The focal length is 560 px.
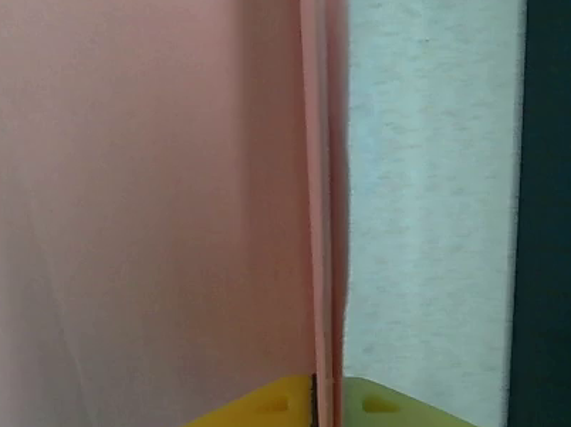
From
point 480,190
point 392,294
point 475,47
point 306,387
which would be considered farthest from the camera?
point 480,190

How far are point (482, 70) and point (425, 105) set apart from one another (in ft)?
0.292

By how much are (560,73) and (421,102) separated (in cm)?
18.0

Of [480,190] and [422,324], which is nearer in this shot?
[422,324]

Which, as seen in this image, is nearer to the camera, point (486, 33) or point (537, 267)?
point (486, 33)

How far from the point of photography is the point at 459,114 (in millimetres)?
362

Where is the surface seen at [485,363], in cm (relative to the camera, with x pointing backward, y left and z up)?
(-43.0, -15.7, -11.9)

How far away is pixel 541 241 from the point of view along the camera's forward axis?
44.8cm

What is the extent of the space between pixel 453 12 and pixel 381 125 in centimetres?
11.3

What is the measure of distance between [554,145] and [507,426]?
249 mm

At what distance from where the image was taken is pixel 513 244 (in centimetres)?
45.8

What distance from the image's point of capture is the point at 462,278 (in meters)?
0.385

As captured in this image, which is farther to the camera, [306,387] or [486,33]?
[486,33]

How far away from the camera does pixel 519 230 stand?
1.508 ft

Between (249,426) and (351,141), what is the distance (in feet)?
0.703

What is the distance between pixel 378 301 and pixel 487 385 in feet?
0.643

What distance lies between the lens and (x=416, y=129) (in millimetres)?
322

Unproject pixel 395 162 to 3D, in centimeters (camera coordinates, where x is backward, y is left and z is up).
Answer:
(-30.7, -6.2, 2.9)

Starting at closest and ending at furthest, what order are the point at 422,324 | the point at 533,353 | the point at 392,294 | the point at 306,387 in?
the point at 306,387, the point at 392,294, the point at 422,324, the point at 533,353

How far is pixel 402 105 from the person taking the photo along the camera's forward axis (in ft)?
1.013

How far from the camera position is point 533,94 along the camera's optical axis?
442mm

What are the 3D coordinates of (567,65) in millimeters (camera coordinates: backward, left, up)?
(-423, -224, 117)

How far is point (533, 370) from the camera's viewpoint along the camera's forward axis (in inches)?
18.21
